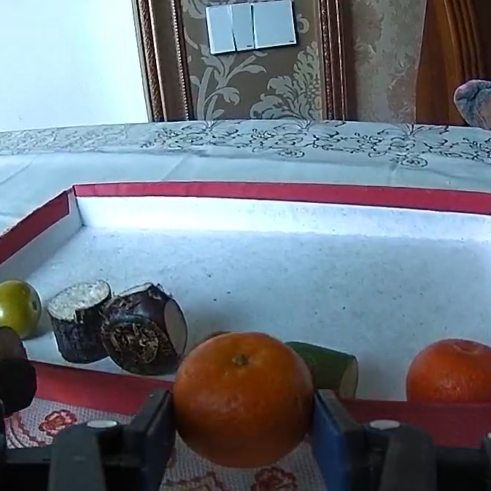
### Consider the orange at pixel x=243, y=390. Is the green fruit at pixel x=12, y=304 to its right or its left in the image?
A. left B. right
A

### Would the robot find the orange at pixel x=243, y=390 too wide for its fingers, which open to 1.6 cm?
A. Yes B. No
A

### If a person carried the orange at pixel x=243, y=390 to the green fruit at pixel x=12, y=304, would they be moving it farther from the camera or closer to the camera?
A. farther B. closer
A

